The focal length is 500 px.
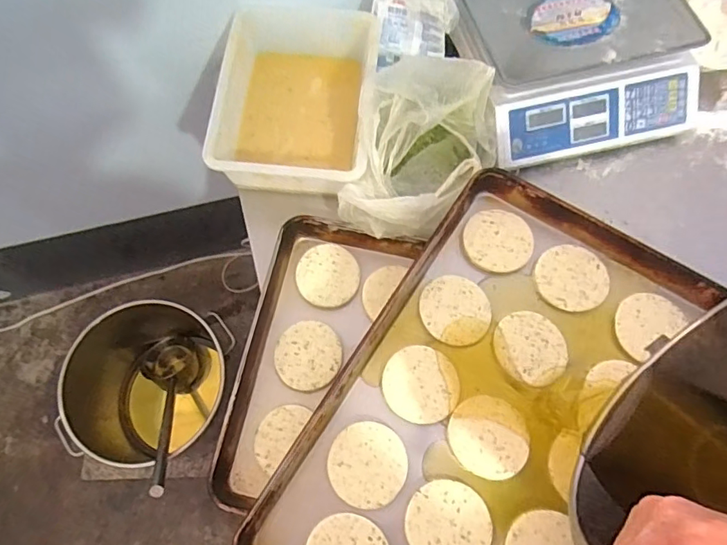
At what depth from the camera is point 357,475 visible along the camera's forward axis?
59.4cm

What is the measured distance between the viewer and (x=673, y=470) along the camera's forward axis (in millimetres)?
541

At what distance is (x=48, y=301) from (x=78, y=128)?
658 millimetres

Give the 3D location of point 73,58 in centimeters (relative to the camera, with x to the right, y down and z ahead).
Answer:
(-55.9, -41.2, 93.1)

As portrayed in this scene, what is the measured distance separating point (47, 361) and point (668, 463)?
1.55m

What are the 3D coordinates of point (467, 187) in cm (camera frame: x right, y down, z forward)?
(14.4, -11.9, 71.5)

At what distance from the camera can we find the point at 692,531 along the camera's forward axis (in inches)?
10.76

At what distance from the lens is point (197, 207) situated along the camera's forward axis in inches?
53.72

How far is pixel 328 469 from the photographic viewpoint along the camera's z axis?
0.59 m

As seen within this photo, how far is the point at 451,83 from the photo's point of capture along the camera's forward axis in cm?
70.4

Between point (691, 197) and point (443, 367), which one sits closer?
point (443, 367)

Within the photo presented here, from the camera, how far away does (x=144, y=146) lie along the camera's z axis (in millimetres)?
1189

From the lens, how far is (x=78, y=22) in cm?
89.6

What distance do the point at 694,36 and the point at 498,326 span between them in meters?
0.55

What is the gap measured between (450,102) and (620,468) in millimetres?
488

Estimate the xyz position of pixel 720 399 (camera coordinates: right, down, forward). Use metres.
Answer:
(0.350, 0.125, 0.524)

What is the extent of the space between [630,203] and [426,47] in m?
0.41

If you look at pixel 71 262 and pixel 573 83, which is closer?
pixel 573 83

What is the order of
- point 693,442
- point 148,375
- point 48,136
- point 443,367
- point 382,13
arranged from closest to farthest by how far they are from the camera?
point 693,442 → point 443,367 → point 382,13 → point 48,136 → point 148,375

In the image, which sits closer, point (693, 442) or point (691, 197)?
point (693, 442)

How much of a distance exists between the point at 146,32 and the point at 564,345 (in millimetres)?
963

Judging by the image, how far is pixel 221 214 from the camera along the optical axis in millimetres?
1439

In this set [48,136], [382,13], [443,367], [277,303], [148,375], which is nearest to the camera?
[443,367]
